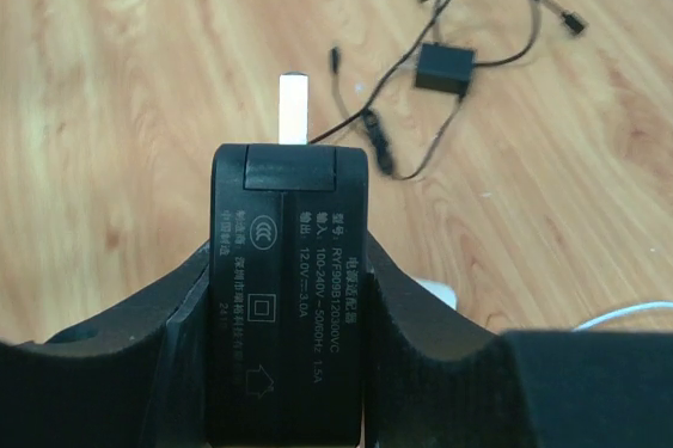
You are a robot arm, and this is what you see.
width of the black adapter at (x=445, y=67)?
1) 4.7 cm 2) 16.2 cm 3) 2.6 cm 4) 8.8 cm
1
